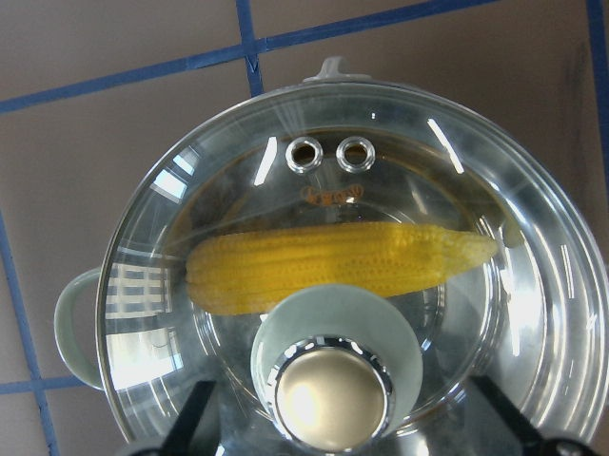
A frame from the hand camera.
Relative to the camera, the spot at pixel (x=520, y=92) sits at a depth of 12.2 inches.
The range from the camera to the spot at pixel (x=463, y=380) is 10.3 inches.
The z-distance from the camera to the spot at pixel (x=105, y=362) is 8.8 inches.
The 3D distance between the spot at pixel (x=520, y=92) and the spot at pixel (x=589, y=402) comes to 8.3 inches.
From the viewpoint, the spot at pixel (x=442, y=68) is farther than the spot at pixel (x=589, y=402) by approximately 4.8 inches.
The distance separating the spot at pixel (x=588, y=427) and the spot at pixel (x=442, y=68) is roughly 9.4 inches.
Judging by eye, the spot at pixel (x=588, y=427) is 7.6 inches from the camera.
